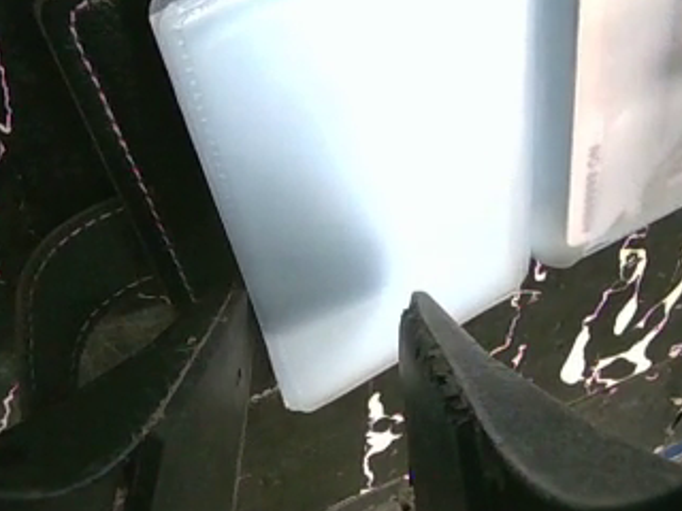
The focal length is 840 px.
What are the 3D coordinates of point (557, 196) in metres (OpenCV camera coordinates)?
(0.043, -0.012, 0.166)

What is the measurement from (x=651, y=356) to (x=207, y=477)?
0.194 meters

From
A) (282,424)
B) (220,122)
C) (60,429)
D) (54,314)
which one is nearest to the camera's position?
(60,429)

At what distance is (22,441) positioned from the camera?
79 millimetres

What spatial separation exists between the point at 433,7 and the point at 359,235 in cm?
4.1

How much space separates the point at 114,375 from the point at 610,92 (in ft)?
0.333

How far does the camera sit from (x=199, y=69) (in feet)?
0.354

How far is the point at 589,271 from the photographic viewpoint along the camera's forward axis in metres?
0.214

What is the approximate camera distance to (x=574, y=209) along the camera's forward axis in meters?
0.169

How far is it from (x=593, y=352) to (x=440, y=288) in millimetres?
96

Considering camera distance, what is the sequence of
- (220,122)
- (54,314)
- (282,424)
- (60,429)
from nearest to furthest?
(60,429) → (220,122) → (54,314) → (282,424)

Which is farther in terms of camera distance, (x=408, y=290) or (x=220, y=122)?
(x=408, y=290)

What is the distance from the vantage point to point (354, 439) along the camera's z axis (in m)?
0.216

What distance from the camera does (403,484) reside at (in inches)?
9.73

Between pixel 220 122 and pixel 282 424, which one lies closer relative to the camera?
pixel 220 122

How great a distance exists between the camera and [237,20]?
10.6cm

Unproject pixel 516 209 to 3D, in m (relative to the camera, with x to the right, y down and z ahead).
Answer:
(0.035, -0.009, 0.165)

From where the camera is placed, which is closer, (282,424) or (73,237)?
(73,237)

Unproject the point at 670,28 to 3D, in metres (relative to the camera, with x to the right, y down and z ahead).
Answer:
(0.059, -0.040, 0.146)

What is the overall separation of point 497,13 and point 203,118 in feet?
0.165

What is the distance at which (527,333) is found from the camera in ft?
0.723

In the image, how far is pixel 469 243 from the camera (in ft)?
0.537

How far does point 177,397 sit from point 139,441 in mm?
14
